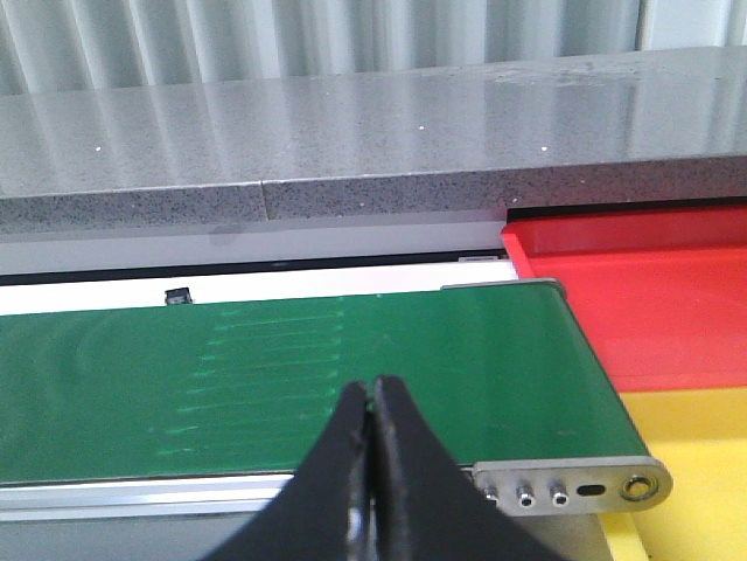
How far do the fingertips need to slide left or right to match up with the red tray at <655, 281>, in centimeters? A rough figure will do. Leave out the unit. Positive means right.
24
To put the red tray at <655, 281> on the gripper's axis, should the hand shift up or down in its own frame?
down
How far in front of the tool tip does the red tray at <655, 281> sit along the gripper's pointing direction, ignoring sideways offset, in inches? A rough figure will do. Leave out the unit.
14
